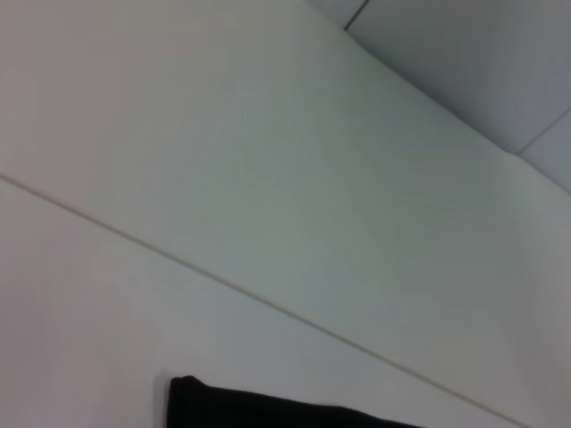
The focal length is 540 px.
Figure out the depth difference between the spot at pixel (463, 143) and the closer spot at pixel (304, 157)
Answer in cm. 30.8
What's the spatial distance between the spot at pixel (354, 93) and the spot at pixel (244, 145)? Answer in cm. 27.2
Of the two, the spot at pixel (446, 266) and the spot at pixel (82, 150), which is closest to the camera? spot at pixel (82, 150)
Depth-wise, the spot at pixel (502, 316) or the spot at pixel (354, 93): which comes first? spot at pixel (502, 316)
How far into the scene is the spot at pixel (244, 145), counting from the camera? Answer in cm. 44.6
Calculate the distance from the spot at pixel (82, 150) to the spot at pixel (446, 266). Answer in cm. 34.7
